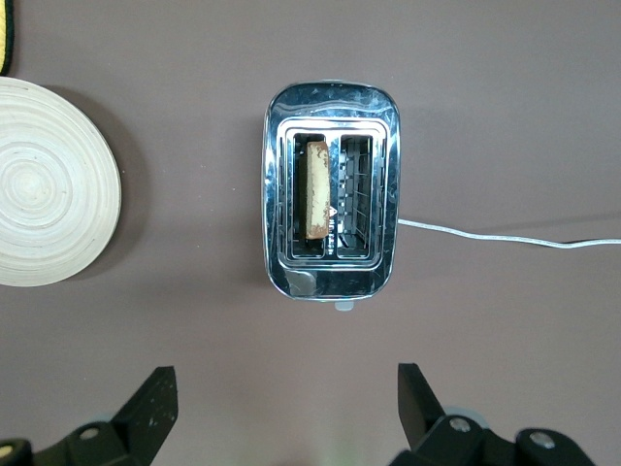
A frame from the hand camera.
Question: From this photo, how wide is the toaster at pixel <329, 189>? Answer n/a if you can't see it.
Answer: 0.153 m

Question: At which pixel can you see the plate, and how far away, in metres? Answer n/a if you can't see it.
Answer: <53, 183>, 0.571 m

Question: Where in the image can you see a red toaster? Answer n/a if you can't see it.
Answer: n/a

